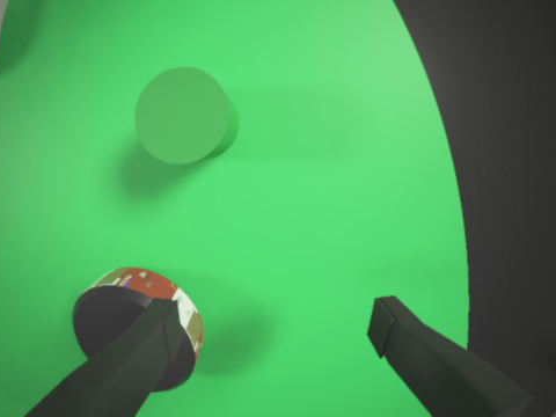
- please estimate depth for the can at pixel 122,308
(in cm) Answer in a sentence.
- The depth of the can at pixel 122,308 is 13.2 centimetres.
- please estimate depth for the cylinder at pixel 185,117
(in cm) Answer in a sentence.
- The depth of the cylinder at pixel 185,117 is 10.4 centimetres.
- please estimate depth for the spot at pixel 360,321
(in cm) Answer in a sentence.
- The depth of the spot at pixel 360,321 is 17.9 centimetres.
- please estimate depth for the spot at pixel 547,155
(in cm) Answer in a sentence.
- The depth of the spot at pixel 547,155 is 103.8 centimetres.
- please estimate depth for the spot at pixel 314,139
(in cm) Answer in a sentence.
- The depth of the spot at pixel 314,139 is 15.3 centimetres.
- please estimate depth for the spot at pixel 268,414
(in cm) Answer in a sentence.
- The depth of the spot at pixel 268,414 is 19.6 centimetres.
